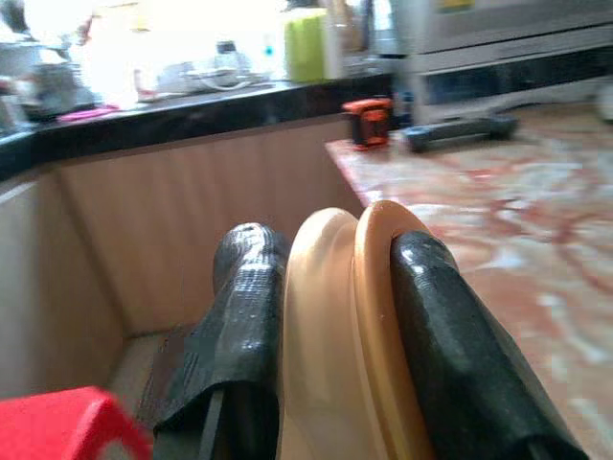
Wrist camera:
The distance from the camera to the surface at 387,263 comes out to 8.7 centimetres.
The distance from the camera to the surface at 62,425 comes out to 65.9 centimetres.
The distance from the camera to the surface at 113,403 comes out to 72.6 centimetres.
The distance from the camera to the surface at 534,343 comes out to 27.9 centimetres.
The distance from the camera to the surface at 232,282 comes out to 7.6 centimetres.
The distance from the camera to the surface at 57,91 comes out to 129.3 centimetres.
